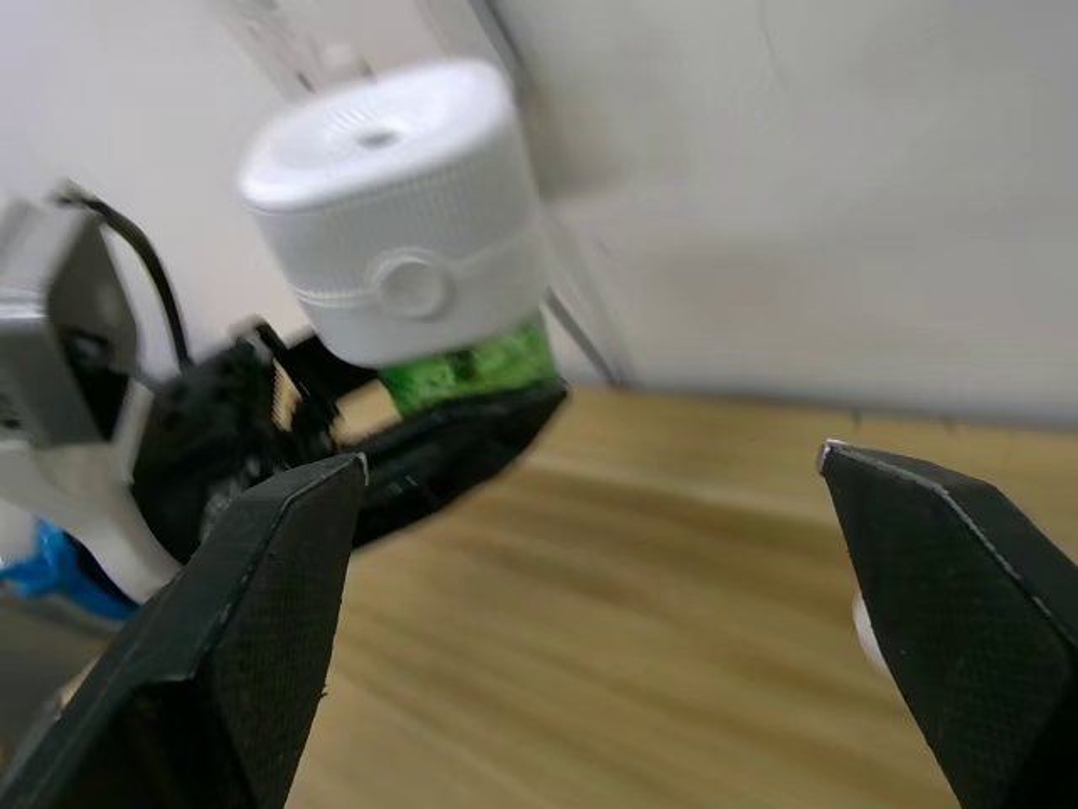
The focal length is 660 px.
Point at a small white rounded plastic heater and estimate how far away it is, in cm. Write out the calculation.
Position in the image: (391, 194)
Edge pixels: (275, 249), (533, 183)
Apparent size = √((533 - 275)² + (249 - 183)²) = 266 px
Actual size ≈ 5.2 cm
Depth = focal length × actual size / apparent size = 660 × 5.2 / 266 = 12.9 cm
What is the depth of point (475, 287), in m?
0.134
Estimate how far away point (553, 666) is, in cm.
28.0
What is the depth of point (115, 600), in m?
0.179
